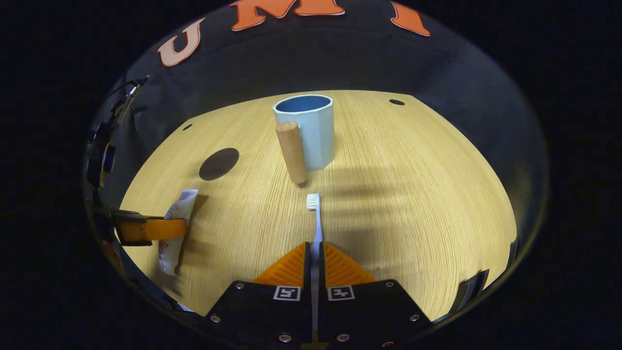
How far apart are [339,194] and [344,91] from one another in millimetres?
472

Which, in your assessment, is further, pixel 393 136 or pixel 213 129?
pixel 213 129

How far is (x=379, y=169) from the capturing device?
21.5 centimetres

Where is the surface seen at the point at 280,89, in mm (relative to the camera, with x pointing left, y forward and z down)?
(117, 482, -379)

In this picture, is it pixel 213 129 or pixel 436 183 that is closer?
pixel 436 183

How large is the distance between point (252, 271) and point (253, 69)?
623 millimetres

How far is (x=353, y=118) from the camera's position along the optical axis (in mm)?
324

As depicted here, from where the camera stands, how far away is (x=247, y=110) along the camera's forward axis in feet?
1.483

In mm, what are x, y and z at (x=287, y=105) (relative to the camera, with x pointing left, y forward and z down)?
(34, 195, -117)

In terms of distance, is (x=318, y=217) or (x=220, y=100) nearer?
(x=318, y=217)

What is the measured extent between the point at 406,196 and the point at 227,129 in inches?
17.80

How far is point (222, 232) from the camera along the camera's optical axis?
0.168 m

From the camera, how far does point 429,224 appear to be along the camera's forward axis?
14.4cm

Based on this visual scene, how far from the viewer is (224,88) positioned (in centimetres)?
44.8

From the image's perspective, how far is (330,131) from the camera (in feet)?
0.623

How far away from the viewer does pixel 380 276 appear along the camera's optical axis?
0.117 m

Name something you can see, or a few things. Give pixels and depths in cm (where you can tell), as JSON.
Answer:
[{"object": "toothpaste", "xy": [170, 252]}, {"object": "coaster", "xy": [218, 164], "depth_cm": 26.3}, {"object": "cup", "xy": [314, 131], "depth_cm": 17.2}, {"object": "white toothbrush", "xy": [318, 231], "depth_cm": 15.3}]

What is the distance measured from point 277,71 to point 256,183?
0.468m
